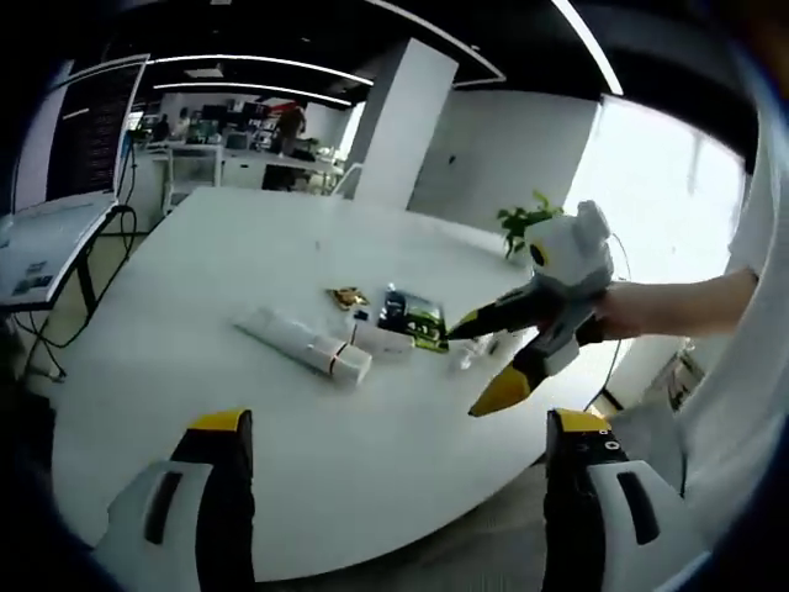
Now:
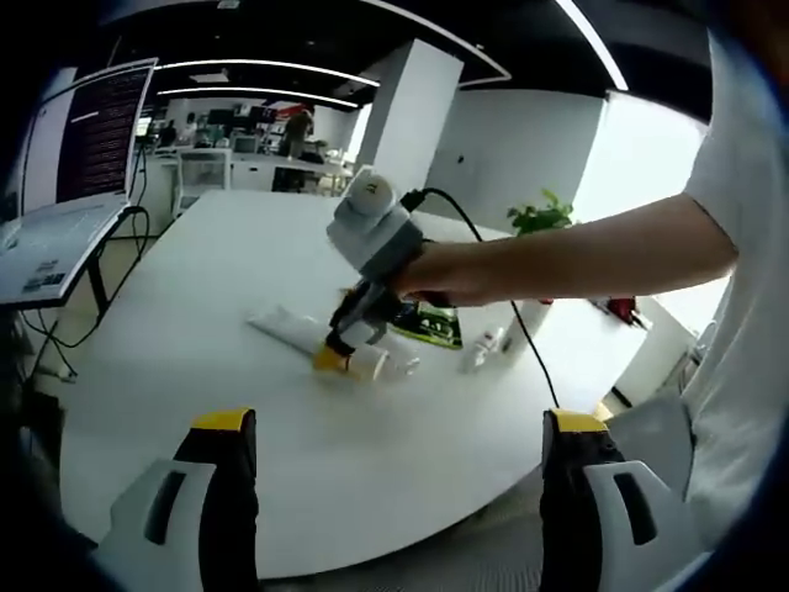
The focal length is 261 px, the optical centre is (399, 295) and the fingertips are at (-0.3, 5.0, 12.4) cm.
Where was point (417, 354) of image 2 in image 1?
[403, 357]
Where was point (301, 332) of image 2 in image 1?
[286, 335]
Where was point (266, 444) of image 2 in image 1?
[262, 445]
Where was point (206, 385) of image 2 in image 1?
[196, 387]
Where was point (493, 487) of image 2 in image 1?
[484, 489]
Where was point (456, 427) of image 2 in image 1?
[444, 430]
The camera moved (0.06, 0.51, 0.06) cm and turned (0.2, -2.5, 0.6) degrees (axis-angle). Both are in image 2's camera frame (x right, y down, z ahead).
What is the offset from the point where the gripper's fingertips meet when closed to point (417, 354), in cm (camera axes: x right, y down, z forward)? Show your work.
Match in image 1: (403, 357)
Lens distortion: small
Corrected for the turn = (403, 357) rotated by (-0.2, 2.5, -0.6) degrees = (415, 358)
Parallax in y = 358 - 354 = 4 px, too small to triangulate
Depth by eye ≈ 36.0 cm
Right of the camera ≈ 2.5 cm
Down from the camera ≈ 8.3 cm
Offset = (right, down, depth) - fingertips = (2.5, 8.3, 36.0) - (-0.3, 5.0, 12.4) = (2.8, 3.3, 23.6) cm
Between the fingers? no
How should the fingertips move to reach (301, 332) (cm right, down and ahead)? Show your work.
Match in image 1: (286, 335)
Lens distortion: small
Corrected for the turn = (286, 335) rotated by (-0.2, 2.5, -0.6) degrees = (300, 336)
Parallax in y = 336 - 332 = 4 px, too small to triangulate
Depth by eye ≈ 32.0 cm
Right of the camera ≈ -12.8 cm
Down from the camera ≈ 4.8 cm
Offset = (right, down, depth) - fingertips = (-12.8, 4.8, 32.0) - (-0.3, 5.0, 12.4) = (-12.5, -0.2, 19.6) cm
Between the fingers? no
